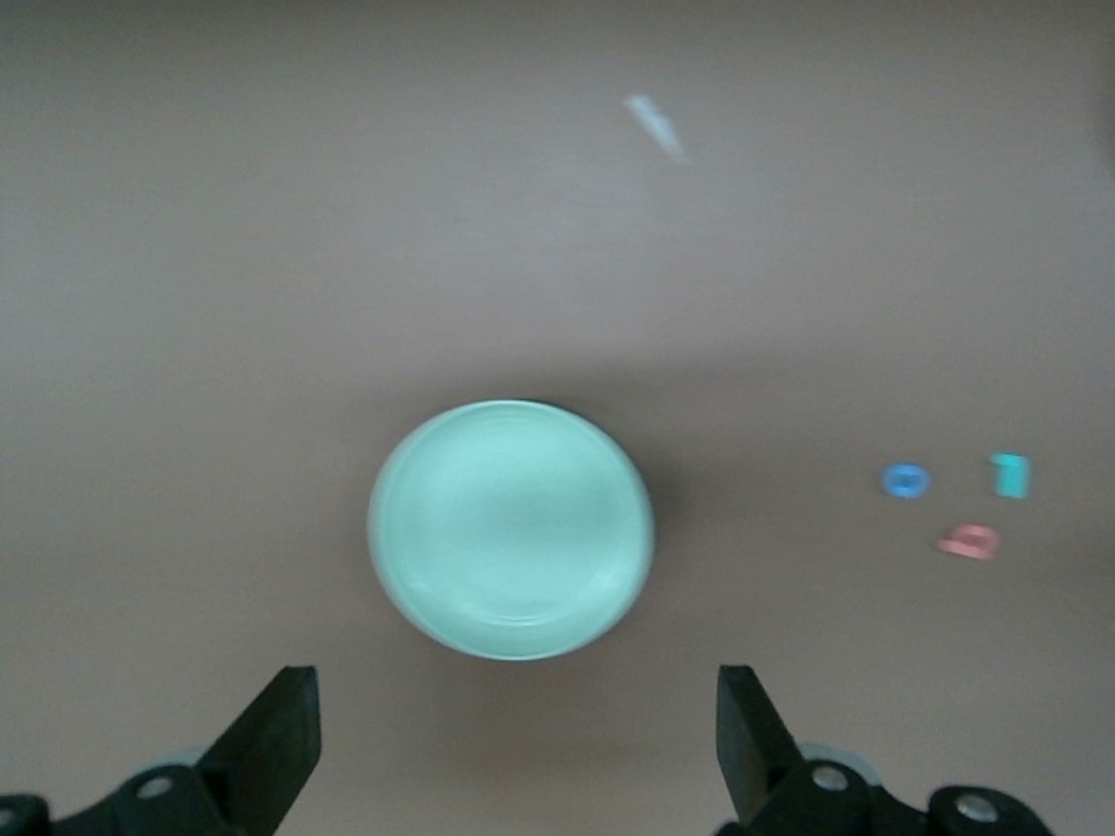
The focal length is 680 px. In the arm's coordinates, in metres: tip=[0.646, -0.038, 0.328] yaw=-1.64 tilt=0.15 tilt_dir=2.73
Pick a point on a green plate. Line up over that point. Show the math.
Green plate: pixel (513, 523)
Where the gripper would land: (570, 412)
Error right in the image: about -0.044 m
Error up in the image: about -0.086 m
Image right, in the arm's axes = (cos(yaw), sin(yaw)) = (cos(-1.64), sin(-1.64)) = (-0.069, -0.998)
Image up, in the arm's axes = (-sin(yaw), cos(yaw)) = (0.998, -0.069)
Move = error right * image right + error up * image up = -0.044 * (-0.069, -0.998) + (-0.086) * (0.998, -0.069) = (-0.083, 0.050) m
Target = tip + move = (0.646, -0.038) + (-0.083, 0.050) = (0.563, 0.012) m
Length of the move = sqrt((-0.083)^2 + 0.050^2) = 0.097 m
Lined up to begin with (within 0.02 m)? 0.097 >= 0.02, so no
